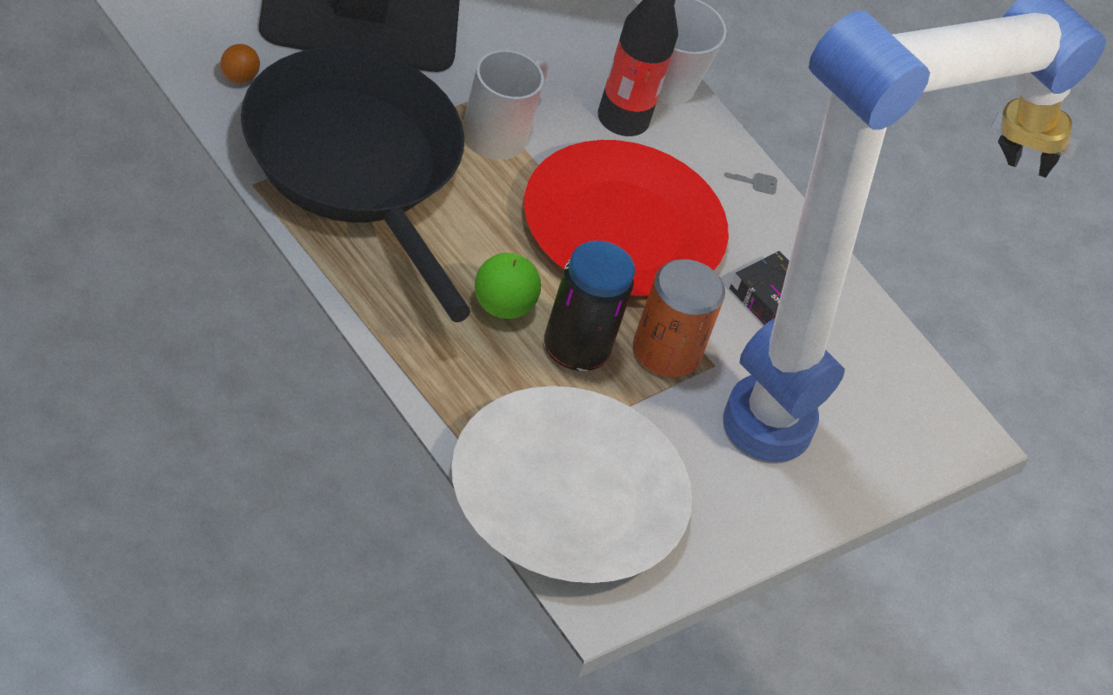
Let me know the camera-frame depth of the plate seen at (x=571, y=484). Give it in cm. 296 centimetres
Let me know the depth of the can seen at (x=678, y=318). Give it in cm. 301 centimetres
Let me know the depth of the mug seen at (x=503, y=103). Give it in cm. 317 centimetres
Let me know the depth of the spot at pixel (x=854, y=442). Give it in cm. 308 centimetres
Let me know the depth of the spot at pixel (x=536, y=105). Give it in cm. 320 centimetres
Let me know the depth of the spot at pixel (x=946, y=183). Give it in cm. 447 centimetres
